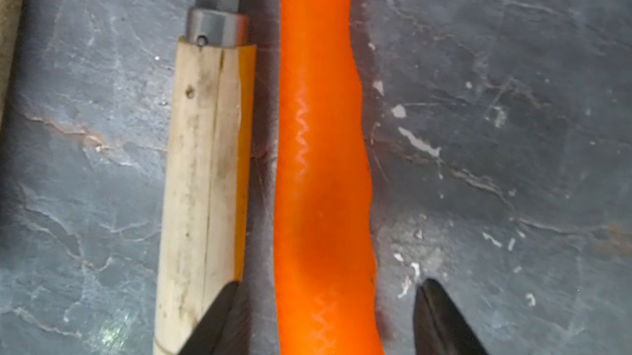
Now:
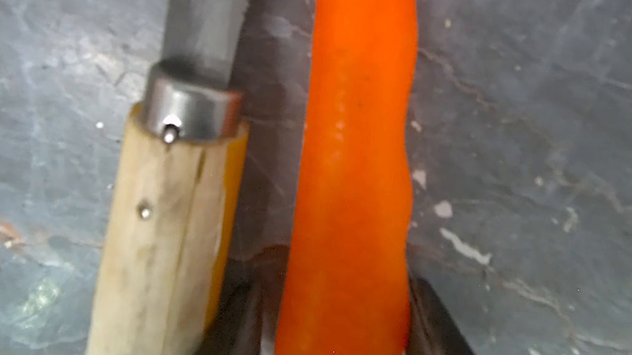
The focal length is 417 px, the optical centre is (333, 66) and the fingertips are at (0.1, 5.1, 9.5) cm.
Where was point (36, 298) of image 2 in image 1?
[115, 191]
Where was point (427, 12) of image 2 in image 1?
out of view
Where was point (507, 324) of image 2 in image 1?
[460, 209]
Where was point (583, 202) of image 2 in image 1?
[507, 101]
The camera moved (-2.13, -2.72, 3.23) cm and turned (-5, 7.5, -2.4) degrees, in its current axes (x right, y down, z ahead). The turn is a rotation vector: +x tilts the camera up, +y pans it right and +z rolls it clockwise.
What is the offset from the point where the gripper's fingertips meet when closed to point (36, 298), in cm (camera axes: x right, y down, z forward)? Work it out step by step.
In image 1: (115, 191)
Lens distortion: small
Without the rotation = (115, 191) rotated by (5, -7.5, 2.4) degrees = (41, 150)
Disparity in y = 150 - 298 = -148 px
Pixels from centre = 150 - 66 = 84 px
Depth = (focal length * move down - pixels from centre * move ahead) / disparity = (417 * (-2.72) - 84 * 3.23) / (-148) = (-1134.24 - 271.32) / (-148) = -1405.56 / (-148) = 9.5 cm
Right of the camera ≈ -6.8 cm
Down from the camera ≈ 4.9 cm
Offset = (right, down, depth) - fingertips = (-6.8, 4.9, 9.5) - (0.1, 5.1, 9.5) = (-6.9, -0.2, 0.0) cm
Between the fingers? no
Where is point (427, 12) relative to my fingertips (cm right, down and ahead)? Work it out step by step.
In image 1: out of view, so can't triangulate
Estimated depth ≈ 8.0 cm
Right of the camera = (x - centre x) * depth / focal length = (427 - 333) * 8.0 / 417 = 1.8 cm
Down from the camera = (y - centre y) * depth / focal length = (12 - 66) * 8.0 / 417 = -1.0 cm
Offset = (right, down, depth) - fingertips = (1.8, -1.0, 8.0) - (0.1, 5.1, 9.5) = (1.7, -6.1, -1.5) cm
Between the fingers? no
